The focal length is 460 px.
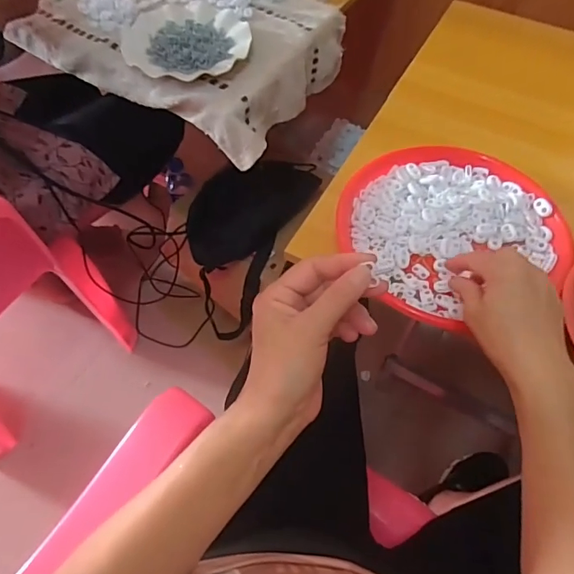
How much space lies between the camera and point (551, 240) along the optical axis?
49.2 cm

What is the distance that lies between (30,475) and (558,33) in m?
1.194

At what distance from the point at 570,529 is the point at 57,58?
0.814 m

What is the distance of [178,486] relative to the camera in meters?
0.301

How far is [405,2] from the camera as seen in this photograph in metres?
0.962

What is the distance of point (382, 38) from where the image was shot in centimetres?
102.5

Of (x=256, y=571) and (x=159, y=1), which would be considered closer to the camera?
(x=256, y=571)

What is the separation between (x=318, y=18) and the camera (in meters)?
0.713

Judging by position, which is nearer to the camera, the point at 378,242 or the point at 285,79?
the point at 378,242

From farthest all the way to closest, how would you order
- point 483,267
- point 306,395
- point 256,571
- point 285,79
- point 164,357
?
point 164,357 → point 285,79 → point 483,267 → point 256,571 → point 306,395

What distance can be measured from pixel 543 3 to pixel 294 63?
1.684 ft

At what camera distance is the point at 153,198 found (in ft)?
3.760

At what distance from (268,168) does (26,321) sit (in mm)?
577

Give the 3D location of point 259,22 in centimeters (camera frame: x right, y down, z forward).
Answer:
(-4.2, -39.5, 69.4)

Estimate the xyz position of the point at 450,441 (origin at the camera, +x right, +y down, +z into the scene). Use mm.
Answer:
(308, 293, 861)

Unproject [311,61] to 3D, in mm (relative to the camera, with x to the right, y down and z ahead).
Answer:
(38, -350, 721)

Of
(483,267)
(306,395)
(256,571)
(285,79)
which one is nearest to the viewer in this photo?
(306,395)

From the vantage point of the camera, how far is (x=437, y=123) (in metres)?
0.618

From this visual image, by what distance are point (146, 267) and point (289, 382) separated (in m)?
0.727

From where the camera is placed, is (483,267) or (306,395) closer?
(306,395)

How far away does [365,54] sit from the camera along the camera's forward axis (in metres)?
1.050

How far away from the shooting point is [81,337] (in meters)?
1.034

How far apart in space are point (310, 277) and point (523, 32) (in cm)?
62.9
